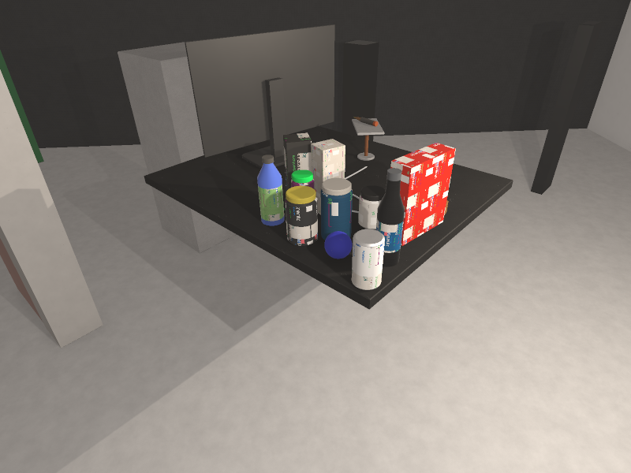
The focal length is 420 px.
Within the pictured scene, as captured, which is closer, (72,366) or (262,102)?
(262,102)

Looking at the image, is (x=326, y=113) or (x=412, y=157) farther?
(x=326, y=113)

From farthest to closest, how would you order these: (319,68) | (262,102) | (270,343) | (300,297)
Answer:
(300,297)
(270,343)
(319,68)
(262,102)

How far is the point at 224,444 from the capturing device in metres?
1.435

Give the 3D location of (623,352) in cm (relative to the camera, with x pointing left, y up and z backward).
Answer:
(-128.0, -48.3, -174.0)

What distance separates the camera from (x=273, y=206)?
1121mm

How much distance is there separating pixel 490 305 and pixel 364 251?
4.549ft

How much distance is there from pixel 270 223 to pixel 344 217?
22.7cm

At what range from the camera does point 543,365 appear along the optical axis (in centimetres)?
169.3

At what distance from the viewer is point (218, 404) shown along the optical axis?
1568 millimetres

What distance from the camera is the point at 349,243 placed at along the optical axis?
0.988m

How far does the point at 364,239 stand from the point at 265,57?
82.5 centimetres

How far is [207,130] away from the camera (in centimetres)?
135.1

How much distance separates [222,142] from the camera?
1405mm

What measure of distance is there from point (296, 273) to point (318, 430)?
906 mm

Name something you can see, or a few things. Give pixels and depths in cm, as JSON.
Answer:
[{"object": "box", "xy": [424, 188], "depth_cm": 101.6}, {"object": "bottle", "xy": [270, 192], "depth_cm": 109.7}, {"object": "ball", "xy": [337, 244], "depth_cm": 97.4}, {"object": "jar", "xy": [336, 206], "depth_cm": 100.8}]

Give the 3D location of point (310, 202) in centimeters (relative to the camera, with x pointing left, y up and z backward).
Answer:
(1.2, 8.1, -100.6)

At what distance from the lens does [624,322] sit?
188.4 cm
